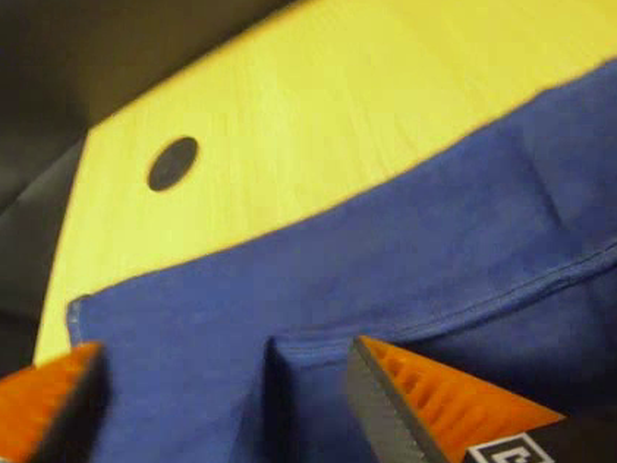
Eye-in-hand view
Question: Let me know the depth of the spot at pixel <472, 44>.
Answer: 10.0 inches

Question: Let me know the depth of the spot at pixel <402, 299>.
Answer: 7.6 inches

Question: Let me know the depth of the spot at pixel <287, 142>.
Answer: 11.7 inches

